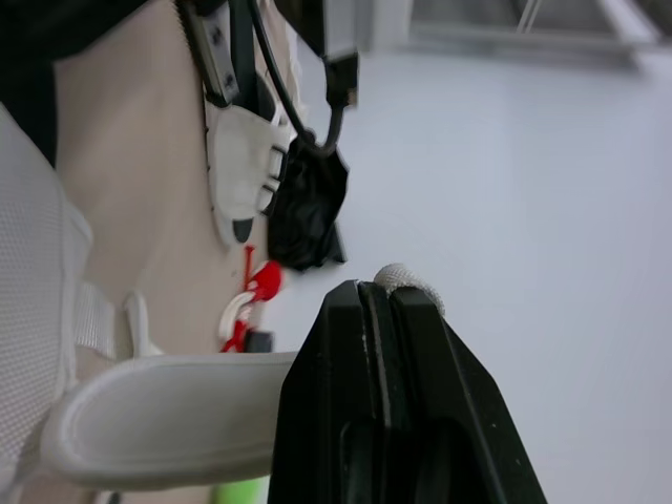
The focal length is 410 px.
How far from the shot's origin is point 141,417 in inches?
3.61

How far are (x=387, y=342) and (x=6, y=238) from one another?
0.102 metres

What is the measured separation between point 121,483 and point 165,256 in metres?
0.224

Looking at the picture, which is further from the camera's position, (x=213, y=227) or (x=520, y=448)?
(x=213, y=227)

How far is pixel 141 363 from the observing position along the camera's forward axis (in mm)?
104

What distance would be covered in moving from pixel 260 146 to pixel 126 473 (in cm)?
29.2

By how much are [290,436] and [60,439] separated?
6.3 centimetres

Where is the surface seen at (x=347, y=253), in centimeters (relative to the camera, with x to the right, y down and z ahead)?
(1.6, -0.1, 75.6)

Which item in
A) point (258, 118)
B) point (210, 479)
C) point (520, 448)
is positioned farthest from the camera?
point (258, 118)

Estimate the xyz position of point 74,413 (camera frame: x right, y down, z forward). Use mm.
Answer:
(-61, 37, 93)

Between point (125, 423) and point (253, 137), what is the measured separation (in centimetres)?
27.7

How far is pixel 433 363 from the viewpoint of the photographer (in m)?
0.063

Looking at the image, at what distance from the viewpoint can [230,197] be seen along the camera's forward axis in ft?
1.195

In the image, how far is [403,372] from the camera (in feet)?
0.211

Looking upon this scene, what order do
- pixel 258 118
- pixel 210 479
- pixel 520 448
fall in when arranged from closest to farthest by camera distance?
pixel 520 448, pixel 210 479, pixel 258 118

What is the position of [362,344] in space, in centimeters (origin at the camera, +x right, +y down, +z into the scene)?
(0.4, 1.5, 6.6)

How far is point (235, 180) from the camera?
1.164 ft

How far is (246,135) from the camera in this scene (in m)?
0.330

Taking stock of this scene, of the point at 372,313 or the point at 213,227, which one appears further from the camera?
the point at 213,227

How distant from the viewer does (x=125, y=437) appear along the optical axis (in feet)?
0.291

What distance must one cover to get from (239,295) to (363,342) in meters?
0.476

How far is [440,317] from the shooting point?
7.3 cm

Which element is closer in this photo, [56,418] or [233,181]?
[56,418]
